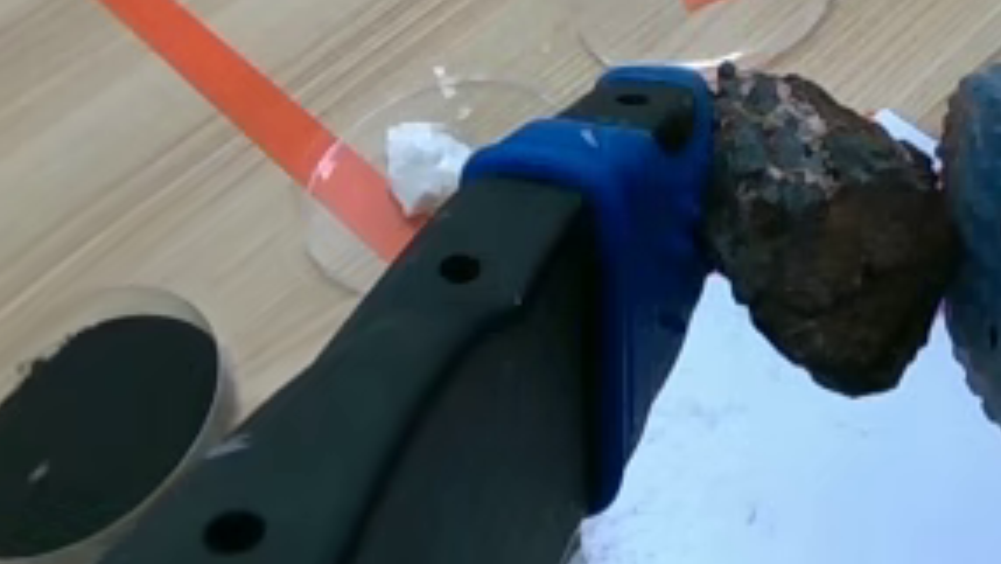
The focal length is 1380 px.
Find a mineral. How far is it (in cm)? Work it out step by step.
Pixel: (827, 218)
Opposite edges: (704, 227), (953, 233)
Span in the image = √((953 − 704)² + (233 − 227)²) = 249 px
Actual span ≈ 2.4 cm
Distance from the camera = focal length × actual span / span in the image = 1380 × 2.4 / 249 = 13.3 cm
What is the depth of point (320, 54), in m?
0.49
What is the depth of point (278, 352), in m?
0.40
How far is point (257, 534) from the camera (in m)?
0.08
